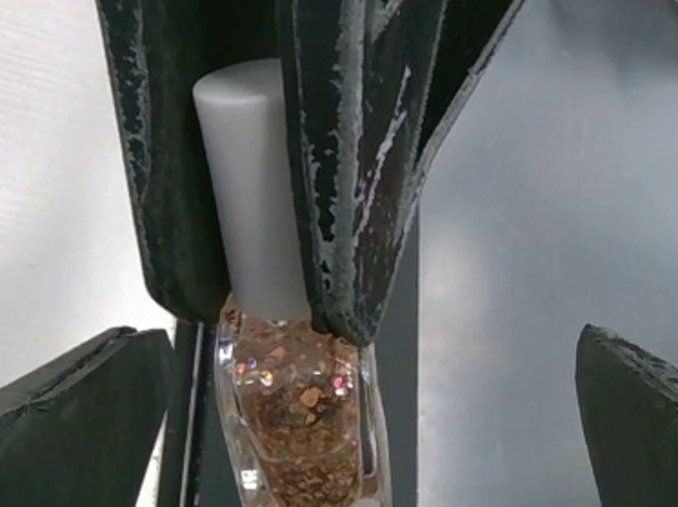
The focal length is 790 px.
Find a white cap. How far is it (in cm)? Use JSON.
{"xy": [239, 95], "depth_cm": 9.0}
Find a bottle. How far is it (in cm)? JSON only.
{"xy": [299, 400], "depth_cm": 10.6}
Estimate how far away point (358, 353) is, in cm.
10.8
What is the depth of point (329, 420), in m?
0.108
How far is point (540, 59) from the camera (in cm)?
63.4
